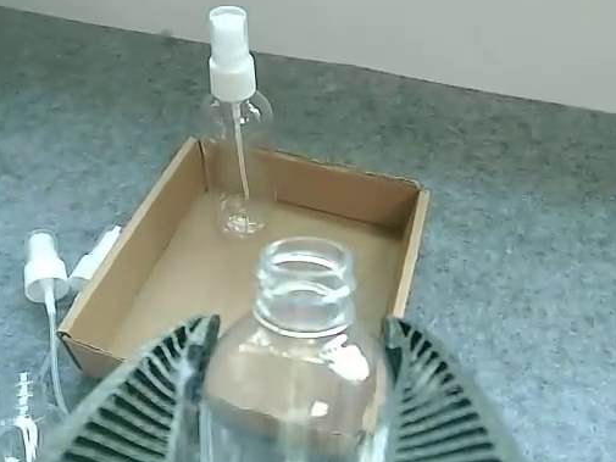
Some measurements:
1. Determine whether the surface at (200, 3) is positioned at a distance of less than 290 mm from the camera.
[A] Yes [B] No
[B] No
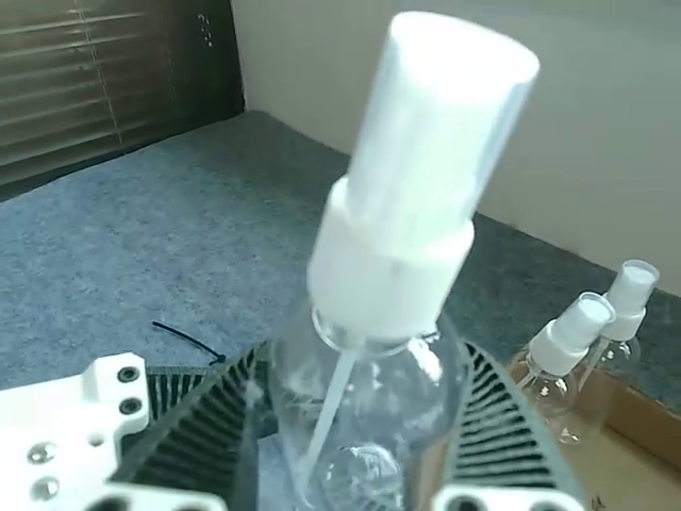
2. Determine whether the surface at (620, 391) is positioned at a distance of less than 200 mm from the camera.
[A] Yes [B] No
[B] No
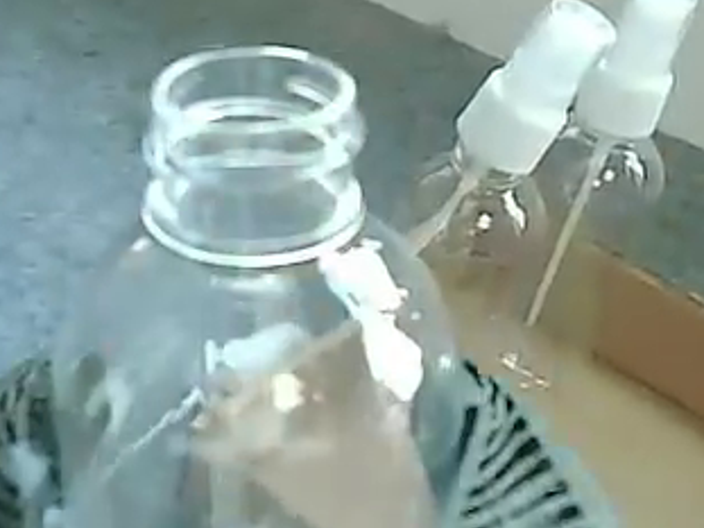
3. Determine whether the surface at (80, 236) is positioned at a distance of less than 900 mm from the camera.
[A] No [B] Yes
[B] Yes
